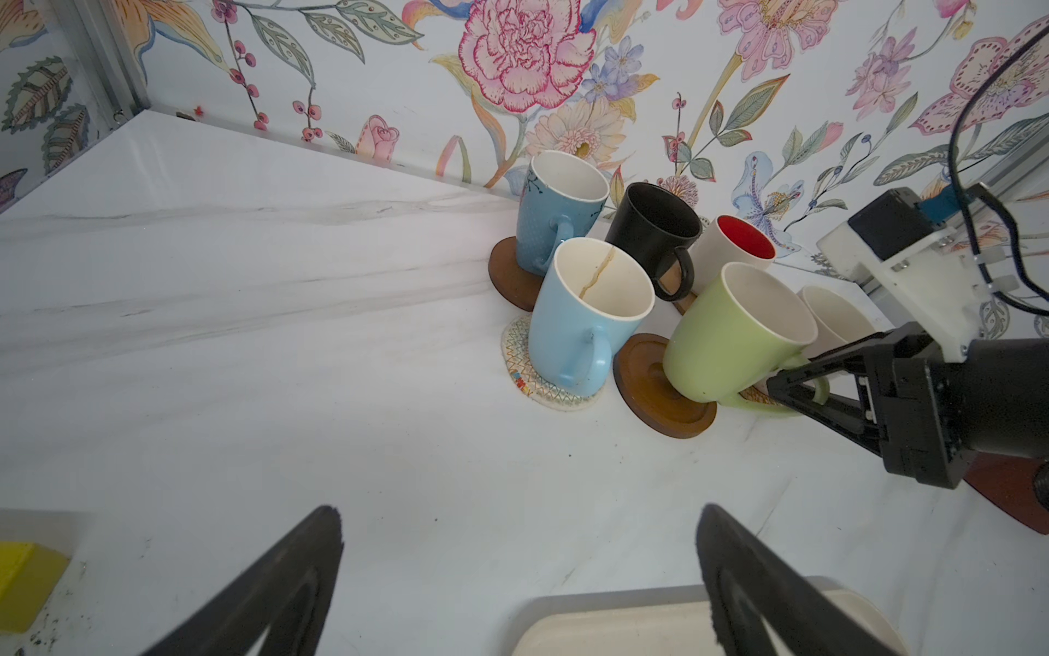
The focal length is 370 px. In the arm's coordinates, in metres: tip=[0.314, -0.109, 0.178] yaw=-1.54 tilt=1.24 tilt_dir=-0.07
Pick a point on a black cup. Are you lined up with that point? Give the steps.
Black cup: at (650, 228)
Spot straight below the gripper: (435, 617)
Gap right in the image ≈ 0.151 m
Gap up in the image ≈ 0.277 m
Image right, in the arm's axes = (cos(yaw), sin(yaw)) = (cos(-1.54), sin(-1.54)) = (0.031, -1.000)
Image up, in the arm's axes = (-sin(yaw), cos(yaw)) = (1.000, 0.031)
Move = gap right × image right + gap up × image up = 0.151 × (0.031, -1.000) + 0.277 × (1.000, 0.031) = (0.282, -0.142) m
Target = tip + move = (0.314, -0.109) + (0.282, -0.142) = (0.596, -0.251) m
Distance to move = √(0.282² + (-0.142)²) = 0.316 m
Lined up (within 0.02 m)? 0.316 ≥ 0.02, so no
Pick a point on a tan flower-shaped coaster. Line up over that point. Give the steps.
Tan flower-shaped coaster: at (548, 394)
Spot straight below the gripper: (435, 617)
Gap right in the image ≈ 0.074 m
Gap up in the image ≈ 0.148 m
Image right, in the arm's axes = (cos(yaw), sin(yaw)) = (cos(-1.54), sin(-1.54)) = (0.031, -1.000)
Image up, in the arm's axes = (-sin(yaw), cos(yaw)) = (1.000, 0.031)
Move = gap right × image right + gap up × image up = 0.074 × (0.031, -1.000) + 0.148 × (1.000, 0.031) = (0.150, -0.069) m
Target = tip + move = (0.314, -0.109) + (0.150, -0.069) = (0.464, -0.178) m
Distance to move = √(0.150² + (-0.069)²) = 0.165 m
Lined up already (within 0.02 m)? 0.165 ≥ 0.02, so no
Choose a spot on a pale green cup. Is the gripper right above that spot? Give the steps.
Pale green cup: at (744, 331)
Spot straight below the gripper: (435, 617)
Gap right in the image ≈ 0.187 m
Gap up in the image ≈ 0.150 m
Image right, in the arm's axes = (cos(yaw), sin(yaw)) = (cos(-1.54), sin(-1.54)) = (0.031, -1.000)
Image up, in the arm's axes = (-sin(yaw), cos(yaw)) = (1.000, 0.031)
Move = gap right × image right + gap up × image up = 0.187 × (0.031, -1.000) + 0.150 × (1.000, 0.031) = (0.156, -0.182) m
Target = tip + move = (0.314, -0.109) + (0.156, -0.182) = (0.470, -0.291) m
Distance to move = √(0.156² + (-0.182)²) = 0.240 m
Lined up (within 0.02 m)? 0.240 ≥ 0.02, so no
